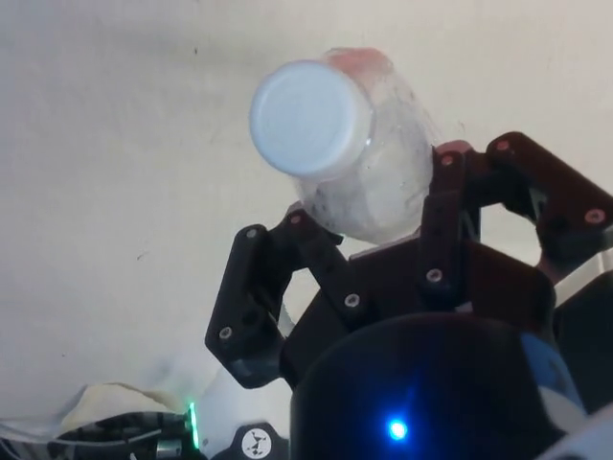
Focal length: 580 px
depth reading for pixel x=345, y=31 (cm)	44.2
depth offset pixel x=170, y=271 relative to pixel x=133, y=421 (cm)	-25.9
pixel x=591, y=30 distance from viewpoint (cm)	49.1
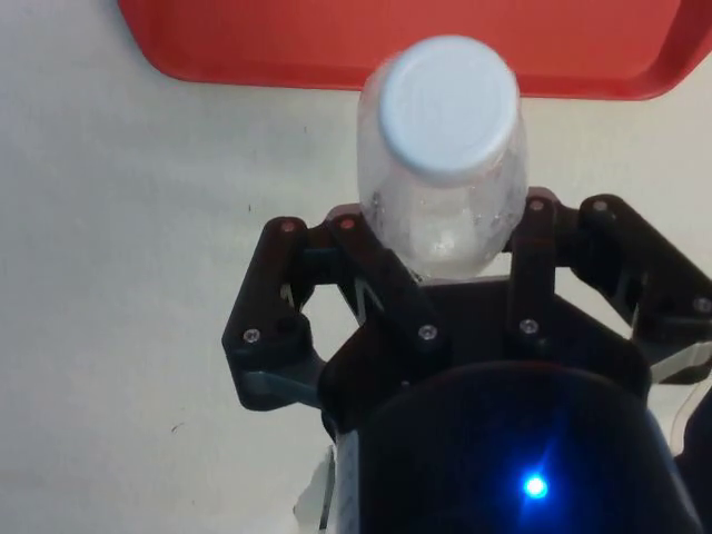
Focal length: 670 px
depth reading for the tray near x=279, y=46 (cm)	40.7
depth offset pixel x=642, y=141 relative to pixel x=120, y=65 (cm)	11.2
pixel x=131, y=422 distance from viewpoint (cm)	60.2
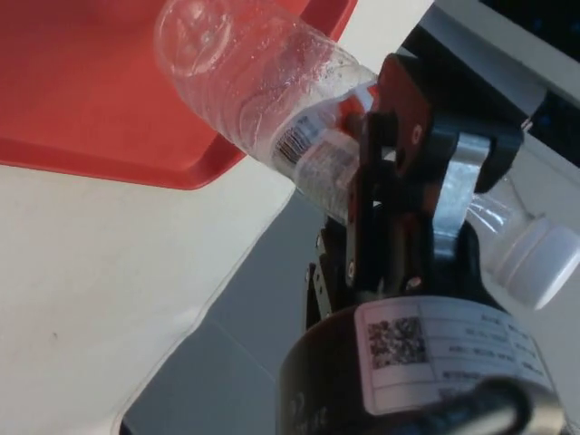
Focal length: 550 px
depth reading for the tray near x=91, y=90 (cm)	32.7
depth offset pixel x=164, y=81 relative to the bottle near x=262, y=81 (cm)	12.9
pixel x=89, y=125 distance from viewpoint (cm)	34.5
